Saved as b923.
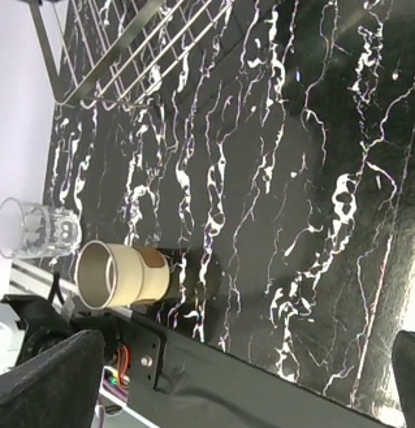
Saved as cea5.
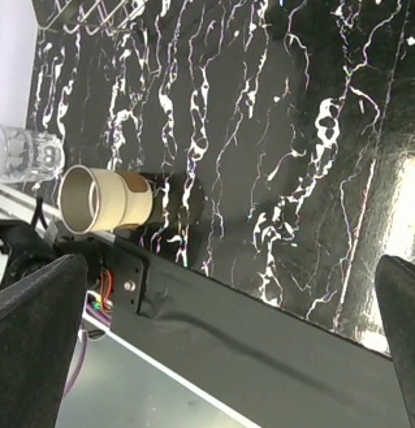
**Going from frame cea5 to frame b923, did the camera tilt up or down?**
up

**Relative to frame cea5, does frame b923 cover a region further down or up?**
up

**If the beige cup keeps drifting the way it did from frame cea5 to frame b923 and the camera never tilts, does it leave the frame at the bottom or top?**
bottom

